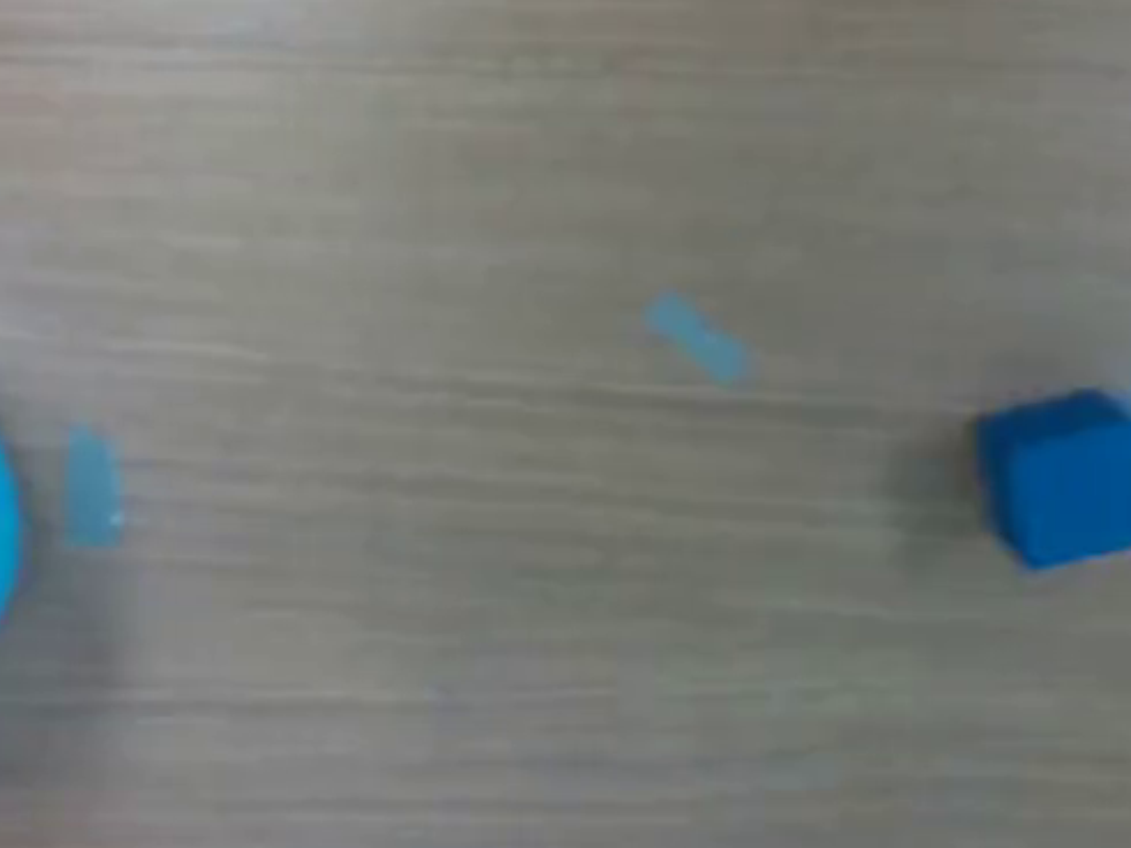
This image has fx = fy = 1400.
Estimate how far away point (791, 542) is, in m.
0.295
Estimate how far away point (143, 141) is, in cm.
26.9
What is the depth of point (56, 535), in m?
0.295
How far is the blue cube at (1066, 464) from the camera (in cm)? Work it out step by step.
Real span ≈ 3.2 cm
Opposite edges: (1051, 399), (1089, 556)
Span in pixels = √((1089 − 1051)² + (556 − 399)²) = 162 px
Distance from the camera = focal length × real span ÷ span in pixels = 1400 × 3.2 ÷ 162 = 27.7 cm
